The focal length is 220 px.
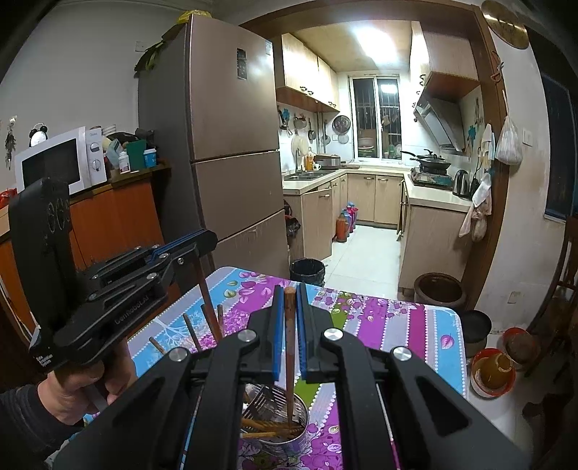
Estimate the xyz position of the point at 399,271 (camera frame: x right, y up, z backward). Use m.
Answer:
(0.983, -0.291, -1.813)

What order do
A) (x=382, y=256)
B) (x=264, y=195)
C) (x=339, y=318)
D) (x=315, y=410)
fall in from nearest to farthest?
(x=315, y=410) → (x=339, y=318) → (x=264, y=195) → (x=382, y=256)

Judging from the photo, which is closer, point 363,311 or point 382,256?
point 363,311

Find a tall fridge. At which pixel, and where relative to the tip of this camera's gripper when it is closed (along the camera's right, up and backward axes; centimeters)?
(224,163), offset (-27.7, 35.6, -73.8)

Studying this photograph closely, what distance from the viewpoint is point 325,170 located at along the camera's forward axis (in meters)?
2.742

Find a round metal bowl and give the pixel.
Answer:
(289, 434)

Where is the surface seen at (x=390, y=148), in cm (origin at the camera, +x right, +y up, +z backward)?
(152.4, 137.7, -292.9)

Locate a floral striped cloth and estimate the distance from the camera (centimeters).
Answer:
(397, 325), 45.3 centimeters

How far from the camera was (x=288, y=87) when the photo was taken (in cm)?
157.9

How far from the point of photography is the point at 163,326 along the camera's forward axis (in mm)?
493

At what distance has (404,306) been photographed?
1.676 feet

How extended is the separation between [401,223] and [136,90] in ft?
9.354

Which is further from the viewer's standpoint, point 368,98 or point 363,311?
point 368,98

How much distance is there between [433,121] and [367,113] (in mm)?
1382

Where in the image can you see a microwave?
[58, 163]

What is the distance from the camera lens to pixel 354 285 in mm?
1810

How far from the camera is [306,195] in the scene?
171.1 centimetres

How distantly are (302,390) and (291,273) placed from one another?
1219mm

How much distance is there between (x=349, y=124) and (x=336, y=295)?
3.075 metres

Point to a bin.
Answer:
(307,271)

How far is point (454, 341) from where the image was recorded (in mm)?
367

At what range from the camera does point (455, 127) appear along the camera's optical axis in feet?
4.421

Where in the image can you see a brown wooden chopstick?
(289, 347)
